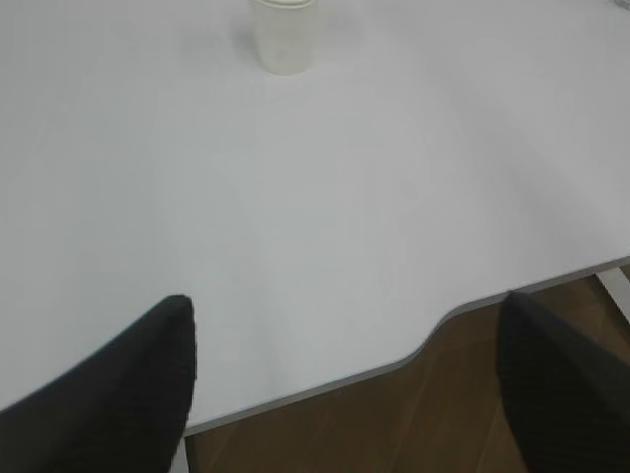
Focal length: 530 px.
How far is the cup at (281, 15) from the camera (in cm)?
48.0
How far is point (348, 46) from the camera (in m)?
0.56
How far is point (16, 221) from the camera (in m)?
0.41
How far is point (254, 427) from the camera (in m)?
1.03
